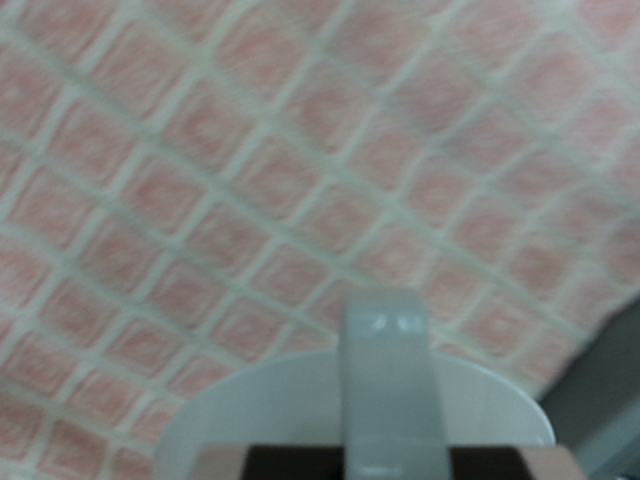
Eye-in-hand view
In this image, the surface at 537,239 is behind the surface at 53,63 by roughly 4 cm.
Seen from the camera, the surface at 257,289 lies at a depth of 18 cm.
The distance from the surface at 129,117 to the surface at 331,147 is 5 cm.
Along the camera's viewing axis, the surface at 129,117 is 16 cm out.
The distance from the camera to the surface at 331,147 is 17 cm.
